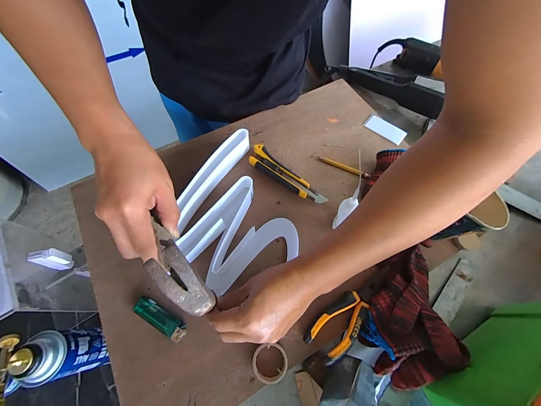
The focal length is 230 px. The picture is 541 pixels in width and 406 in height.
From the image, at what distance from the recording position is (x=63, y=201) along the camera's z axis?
1231mm

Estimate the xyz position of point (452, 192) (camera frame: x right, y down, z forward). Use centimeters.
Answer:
(15.6, -0.9, 20.0)

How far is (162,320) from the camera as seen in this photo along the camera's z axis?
0.317 meters

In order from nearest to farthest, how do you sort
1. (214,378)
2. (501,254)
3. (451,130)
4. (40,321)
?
1. (451,130)
2. (214,378)
3. (501,254)
4. (40,321)

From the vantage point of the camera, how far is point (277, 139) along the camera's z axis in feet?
1.535

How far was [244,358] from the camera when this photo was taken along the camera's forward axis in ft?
1.020

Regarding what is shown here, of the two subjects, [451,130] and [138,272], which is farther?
[138,272]

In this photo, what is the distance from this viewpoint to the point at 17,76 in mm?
1053

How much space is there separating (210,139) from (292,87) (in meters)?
0.208

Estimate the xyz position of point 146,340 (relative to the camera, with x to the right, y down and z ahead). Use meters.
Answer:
(-0.168, 0.186, 0.316)

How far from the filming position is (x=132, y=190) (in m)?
0.240

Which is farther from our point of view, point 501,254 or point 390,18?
point 390,18

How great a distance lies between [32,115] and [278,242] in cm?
144.2

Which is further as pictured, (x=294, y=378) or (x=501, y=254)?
(x=501, y=254)

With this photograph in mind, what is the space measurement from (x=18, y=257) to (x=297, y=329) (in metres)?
0.432

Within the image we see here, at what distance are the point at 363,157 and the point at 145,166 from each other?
0.375 m

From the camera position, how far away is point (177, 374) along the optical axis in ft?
0.986

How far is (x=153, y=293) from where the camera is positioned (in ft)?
1.119

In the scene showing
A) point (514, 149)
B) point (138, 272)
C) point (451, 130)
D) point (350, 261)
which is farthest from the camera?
point (138, 272)

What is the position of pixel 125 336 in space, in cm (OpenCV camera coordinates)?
(-19.6, 18.1, 31.5)

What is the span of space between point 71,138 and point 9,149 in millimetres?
266

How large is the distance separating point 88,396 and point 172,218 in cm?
44.0

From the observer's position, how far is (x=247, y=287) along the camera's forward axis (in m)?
0.304
